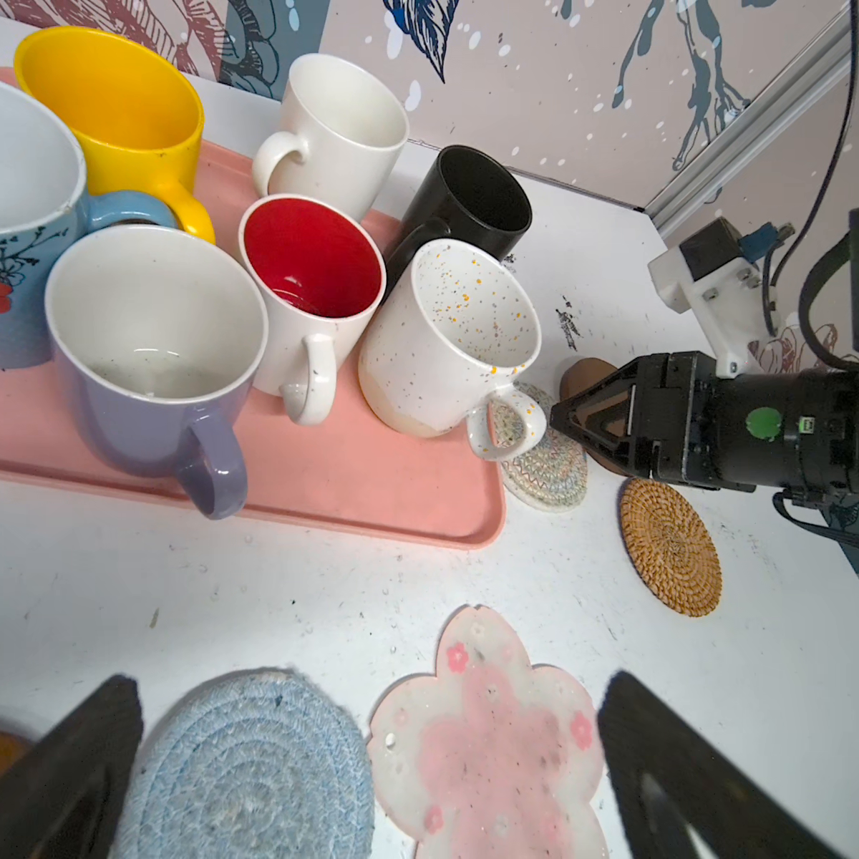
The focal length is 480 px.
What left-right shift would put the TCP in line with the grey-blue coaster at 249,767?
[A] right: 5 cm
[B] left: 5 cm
B
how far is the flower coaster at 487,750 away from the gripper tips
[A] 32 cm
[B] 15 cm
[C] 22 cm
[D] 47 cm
C
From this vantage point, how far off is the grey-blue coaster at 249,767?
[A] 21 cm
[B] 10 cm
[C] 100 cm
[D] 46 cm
A
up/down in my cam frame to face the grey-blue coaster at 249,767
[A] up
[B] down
B
